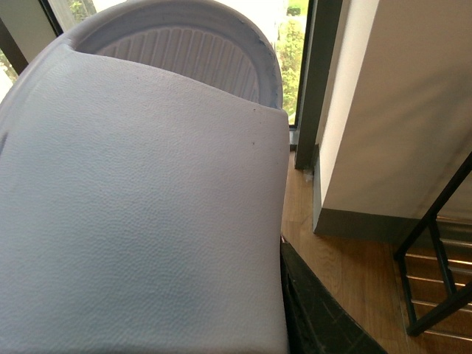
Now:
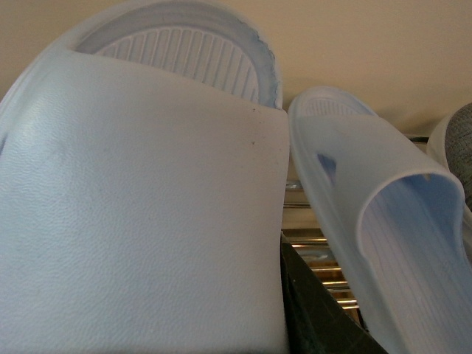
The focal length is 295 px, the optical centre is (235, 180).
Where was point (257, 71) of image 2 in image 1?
moved
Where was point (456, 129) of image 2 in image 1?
out of view
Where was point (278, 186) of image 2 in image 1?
moved
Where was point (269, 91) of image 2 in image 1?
moved
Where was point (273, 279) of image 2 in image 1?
on the gripper
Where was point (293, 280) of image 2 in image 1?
on the gripper
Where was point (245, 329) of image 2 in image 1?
on the gripper
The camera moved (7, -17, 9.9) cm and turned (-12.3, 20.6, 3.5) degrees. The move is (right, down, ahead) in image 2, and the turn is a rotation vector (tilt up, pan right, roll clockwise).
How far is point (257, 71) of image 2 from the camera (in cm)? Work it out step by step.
In image 1: it moved, so can't triangulate
Depth by eye ≈ 10.1 cm
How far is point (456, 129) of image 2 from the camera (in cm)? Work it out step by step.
In image 1: out of view, so can't triangulate
Depth by eye ≈ 24.5 cm
